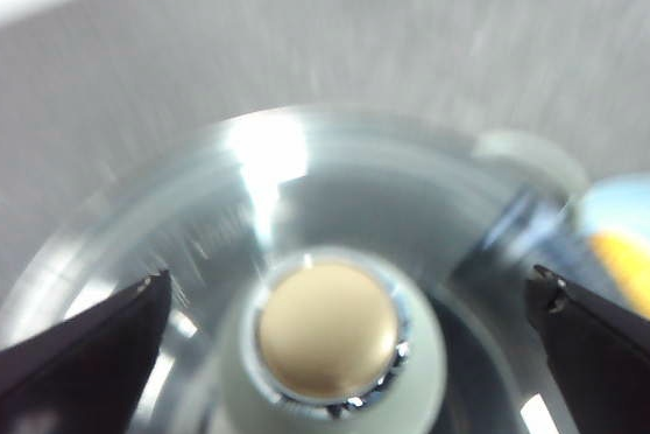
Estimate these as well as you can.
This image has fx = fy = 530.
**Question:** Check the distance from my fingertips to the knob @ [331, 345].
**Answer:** 0.022 m

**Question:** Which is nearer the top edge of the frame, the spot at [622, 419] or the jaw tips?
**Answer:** the jaw tips

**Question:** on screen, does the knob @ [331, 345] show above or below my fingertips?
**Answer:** below

